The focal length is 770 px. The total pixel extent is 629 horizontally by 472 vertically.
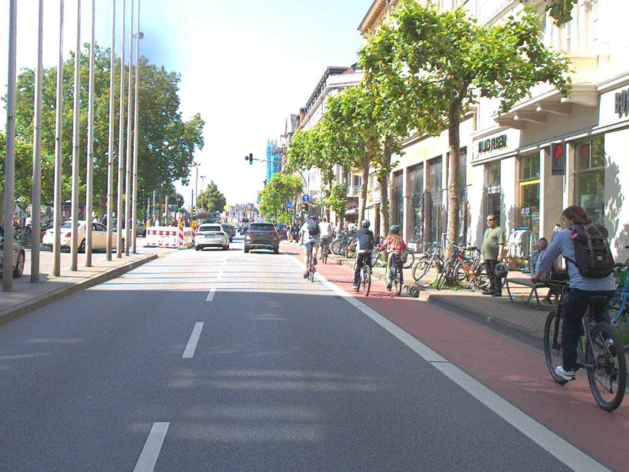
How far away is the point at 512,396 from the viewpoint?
725 cm

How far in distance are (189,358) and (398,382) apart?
242 centimetres

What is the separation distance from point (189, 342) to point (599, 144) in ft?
55.8

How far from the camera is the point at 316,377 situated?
7669 mm

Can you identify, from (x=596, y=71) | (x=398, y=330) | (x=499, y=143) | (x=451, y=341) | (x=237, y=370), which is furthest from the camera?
(x=499, y=143)

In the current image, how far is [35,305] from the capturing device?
1319 cm

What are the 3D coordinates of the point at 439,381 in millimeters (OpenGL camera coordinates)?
(1257, -1393, -7821)

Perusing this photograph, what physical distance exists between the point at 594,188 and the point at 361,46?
847 centimetres

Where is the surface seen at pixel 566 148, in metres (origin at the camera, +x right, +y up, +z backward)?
(7.45, 2.48, -22.97)

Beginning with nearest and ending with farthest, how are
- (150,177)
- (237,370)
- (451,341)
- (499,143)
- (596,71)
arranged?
(237,370) < (451,341) < (596,71) < (499,143) < (150,177)

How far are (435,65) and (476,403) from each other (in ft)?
35.8

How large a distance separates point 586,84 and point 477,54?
5.79 m

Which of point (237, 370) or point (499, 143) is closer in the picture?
point (237, 370)

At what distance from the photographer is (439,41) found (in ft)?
54.7

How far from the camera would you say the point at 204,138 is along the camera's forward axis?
7489 cm

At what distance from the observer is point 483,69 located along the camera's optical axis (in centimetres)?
1628

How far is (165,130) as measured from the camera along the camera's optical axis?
240 ft

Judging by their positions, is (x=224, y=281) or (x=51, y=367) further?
(x=224, y=281)

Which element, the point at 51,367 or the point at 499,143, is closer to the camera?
the point at 51,367

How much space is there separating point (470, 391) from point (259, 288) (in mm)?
10666

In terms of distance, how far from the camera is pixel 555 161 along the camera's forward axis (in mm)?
22913

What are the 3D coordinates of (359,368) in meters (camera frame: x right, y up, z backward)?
(0.48, -1.37, -8.32)

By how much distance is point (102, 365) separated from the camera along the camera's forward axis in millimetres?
8276
